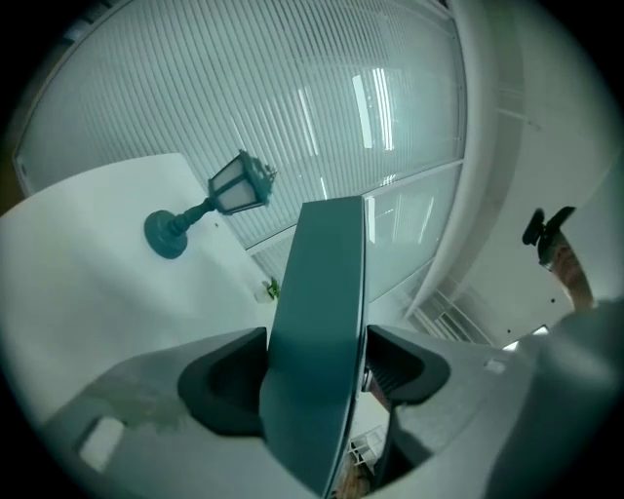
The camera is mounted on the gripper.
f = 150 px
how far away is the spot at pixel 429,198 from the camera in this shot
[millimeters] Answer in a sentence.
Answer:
From the viewpoint of this photo, the spot at pixel 429,198 is 797 mm away.
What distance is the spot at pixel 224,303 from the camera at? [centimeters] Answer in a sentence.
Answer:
The distance from the camera to the spot at pixel 224,303 is 26.2 cm.
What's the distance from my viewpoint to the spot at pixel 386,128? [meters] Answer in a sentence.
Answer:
In camera coordinates, the spot at pixel 386,128 has a depth of 0.454 m.
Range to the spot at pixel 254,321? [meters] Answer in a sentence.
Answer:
The camera sees the spot at pixel 254,321 at a depth of 0.344 m.
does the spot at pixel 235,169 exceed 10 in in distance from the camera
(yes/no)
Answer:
no
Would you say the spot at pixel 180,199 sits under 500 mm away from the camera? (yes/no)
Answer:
yes
